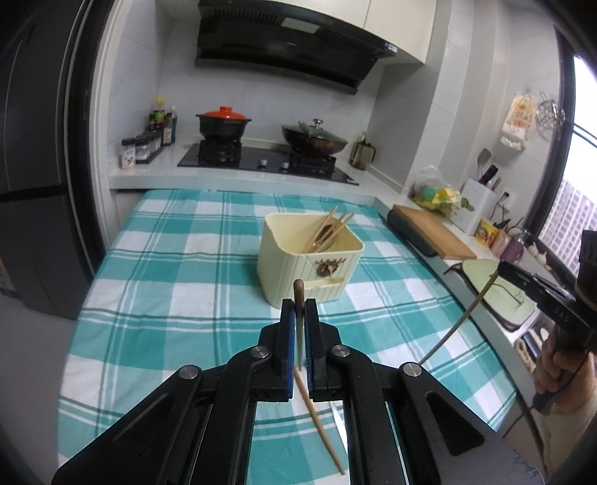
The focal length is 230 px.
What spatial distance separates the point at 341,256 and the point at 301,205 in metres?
0.44

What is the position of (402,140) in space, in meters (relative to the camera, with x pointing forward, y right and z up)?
(0.996, 0.537, 0.546)

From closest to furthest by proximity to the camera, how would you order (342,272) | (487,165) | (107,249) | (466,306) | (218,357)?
(218,357) < (342,272) < (466,306) < (107,249) < (487,165)

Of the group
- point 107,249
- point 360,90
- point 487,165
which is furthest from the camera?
point 360,90

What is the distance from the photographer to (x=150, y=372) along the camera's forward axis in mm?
235

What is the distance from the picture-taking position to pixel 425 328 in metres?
0.42

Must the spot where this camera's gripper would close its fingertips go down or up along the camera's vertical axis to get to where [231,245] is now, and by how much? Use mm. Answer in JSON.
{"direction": "up", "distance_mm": 38}

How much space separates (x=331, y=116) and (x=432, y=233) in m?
0.92

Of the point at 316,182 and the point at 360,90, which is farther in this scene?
the point at 360,90

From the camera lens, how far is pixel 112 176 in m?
0.56

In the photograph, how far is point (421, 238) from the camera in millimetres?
650

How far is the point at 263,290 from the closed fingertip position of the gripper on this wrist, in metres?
0.30

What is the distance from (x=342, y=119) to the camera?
120.6 cm

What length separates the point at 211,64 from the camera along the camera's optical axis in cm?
80.5

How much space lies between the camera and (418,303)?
483mm

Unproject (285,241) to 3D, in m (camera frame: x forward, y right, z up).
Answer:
(0.463, -0.023, 0.011)

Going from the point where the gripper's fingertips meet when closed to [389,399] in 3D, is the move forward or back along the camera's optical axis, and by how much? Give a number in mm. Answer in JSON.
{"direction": "back", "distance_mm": 75}

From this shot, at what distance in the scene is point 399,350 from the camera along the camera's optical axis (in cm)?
36.4

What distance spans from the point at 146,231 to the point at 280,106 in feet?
3.25

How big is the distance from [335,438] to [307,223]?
0.38m

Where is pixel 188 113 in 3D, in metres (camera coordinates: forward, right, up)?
(0.970, -0.569, 0.707)

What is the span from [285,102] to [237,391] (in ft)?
4.33

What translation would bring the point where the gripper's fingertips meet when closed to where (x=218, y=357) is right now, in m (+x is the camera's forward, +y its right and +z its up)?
(0.161, -0.112, -0.124)

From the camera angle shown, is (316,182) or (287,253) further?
(316,182)

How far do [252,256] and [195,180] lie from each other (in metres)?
0.37

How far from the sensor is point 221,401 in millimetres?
47

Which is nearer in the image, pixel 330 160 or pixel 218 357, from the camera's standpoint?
pixel 218 357
